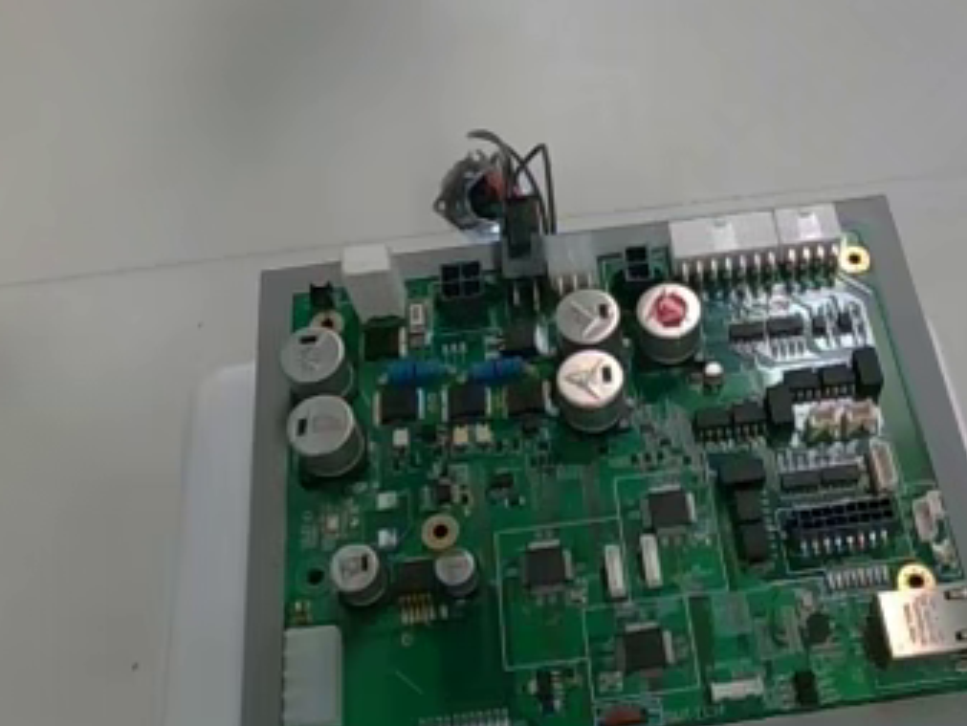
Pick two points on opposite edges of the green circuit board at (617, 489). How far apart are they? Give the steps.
Physical size ≈ 17.0 cm
Edge pixels: (284, 535), (924, 448)
Size in pixels = √((924 − 284)² + (535 − 448)²) = 646 px
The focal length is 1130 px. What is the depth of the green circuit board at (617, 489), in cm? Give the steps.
Distance = focal length × physical size ÷ size in pixels = 1130 × 17.0 ÷ 646 = 29.7 cm
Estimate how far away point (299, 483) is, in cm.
30.1
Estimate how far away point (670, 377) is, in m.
0.314
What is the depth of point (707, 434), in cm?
30.2
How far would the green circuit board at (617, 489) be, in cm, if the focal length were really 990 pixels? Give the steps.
Distance = focal length × physical size ÷ size in pixels = 990 × 17.0 ÷ 646 = 26.1 cm
